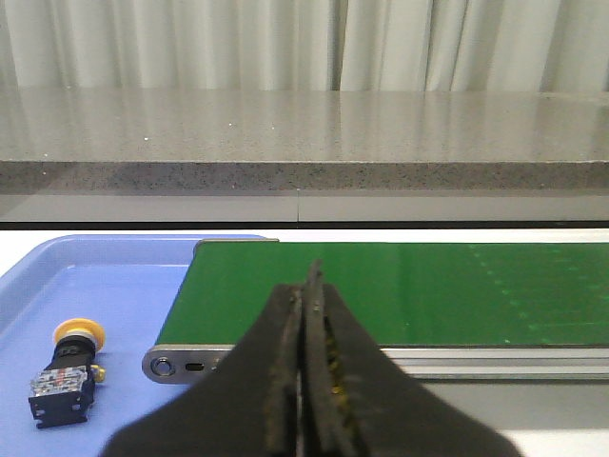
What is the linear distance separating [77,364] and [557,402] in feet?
1.156

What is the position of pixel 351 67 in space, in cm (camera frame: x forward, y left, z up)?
(115.9, -11.5, 34.8)

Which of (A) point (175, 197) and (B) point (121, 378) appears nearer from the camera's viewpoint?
(B) point (121, 378)

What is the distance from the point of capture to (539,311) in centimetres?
34.4

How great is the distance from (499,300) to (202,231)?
395mm

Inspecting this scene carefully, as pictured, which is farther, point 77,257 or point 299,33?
point 299,33

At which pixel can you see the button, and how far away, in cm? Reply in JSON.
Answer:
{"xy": [67, 374], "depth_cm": 33.6}

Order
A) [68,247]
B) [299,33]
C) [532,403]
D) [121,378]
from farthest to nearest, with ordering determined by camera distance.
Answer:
1. [299,33]
2. [68,247]
3. [121,378]
4. [532,403]

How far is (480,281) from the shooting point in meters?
0.382

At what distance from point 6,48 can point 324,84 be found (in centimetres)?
74.6

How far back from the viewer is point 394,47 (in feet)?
3.747

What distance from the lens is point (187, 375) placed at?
30.6 cm

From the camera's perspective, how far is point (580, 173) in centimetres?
61.3

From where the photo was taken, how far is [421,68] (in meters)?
1.159

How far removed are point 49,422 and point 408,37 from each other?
42.05 inches

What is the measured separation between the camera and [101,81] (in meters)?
1.140

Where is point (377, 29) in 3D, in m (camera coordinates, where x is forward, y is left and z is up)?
(1.135, -0.174, 0.429)

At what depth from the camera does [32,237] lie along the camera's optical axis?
23.34 inches

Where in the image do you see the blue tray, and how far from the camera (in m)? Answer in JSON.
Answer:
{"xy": [115, 276], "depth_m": 0.510}
